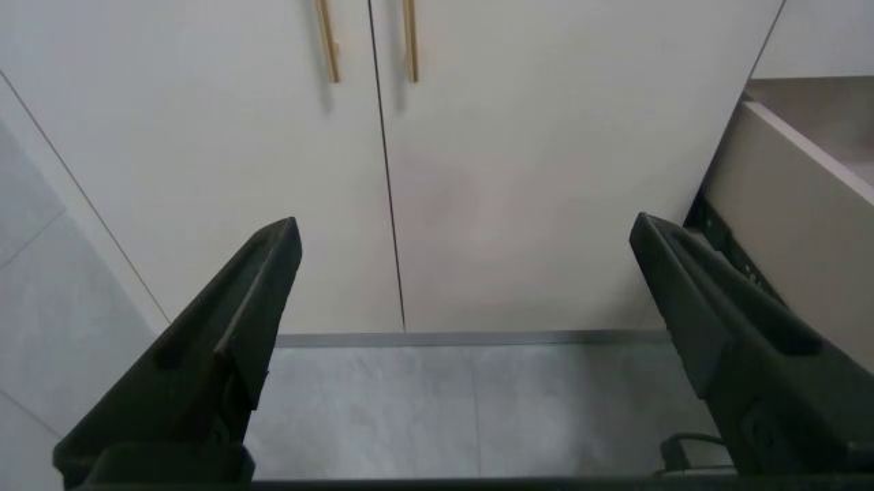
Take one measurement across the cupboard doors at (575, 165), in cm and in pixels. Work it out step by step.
Actual size ≈ 38.3 cm
Endpoints: (389, 165), (708, 165)
Apparent size = 708 - 389 = 319 px
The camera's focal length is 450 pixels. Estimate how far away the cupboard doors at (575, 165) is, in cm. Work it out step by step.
Distance = focal length · actual size / apparent size = 450 · 38.3 / 319 = 54.0 cm
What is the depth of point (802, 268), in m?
0.432
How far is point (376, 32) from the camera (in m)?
0.431
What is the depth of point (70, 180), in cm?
54.1
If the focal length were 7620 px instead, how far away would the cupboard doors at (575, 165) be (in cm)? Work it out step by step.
Distance = focal length · actual size / apparent size = 7620 · 38.3 / 319 = 914.9 cm
